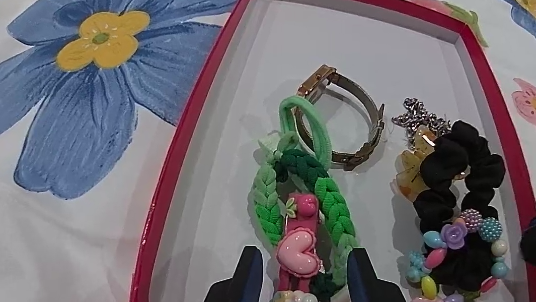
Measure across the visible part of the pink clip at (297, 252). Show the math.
Real size ≈ 4.3 cm
Opposite edges: (294, 193), (299, 289)
Apparent size = √((299 - 294)² + (289 - 193)²) = 96 px
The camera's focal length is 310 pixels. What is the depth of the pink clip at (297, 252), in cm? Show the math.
Distance from the camera = focal length × real size / apparent size = 310 × 4.3 / 96 = 13.9 cm
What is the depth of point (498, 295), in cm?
14.9
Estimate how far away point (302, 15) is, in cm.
24.5
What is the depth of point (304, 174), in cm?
14.8
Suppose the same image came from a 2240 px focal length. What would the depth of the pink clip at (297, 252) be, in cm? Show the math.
Distance from the camera = focal length × real size / apparent size = 2240 × 4.3 / 96 = 100.3 cm
